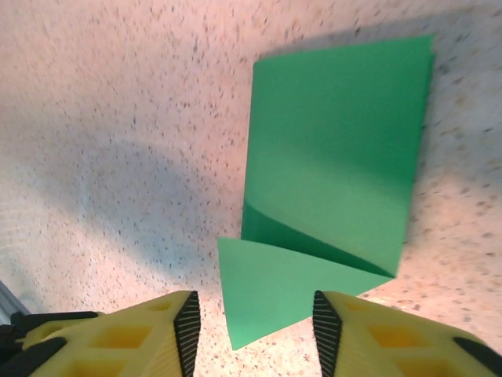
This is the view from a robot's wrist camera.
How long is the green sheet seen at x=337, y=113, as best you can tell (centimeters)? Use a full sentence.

The span of the green sheet seen at x=337, y=113 along its longest direction is 15.1 centimeters.

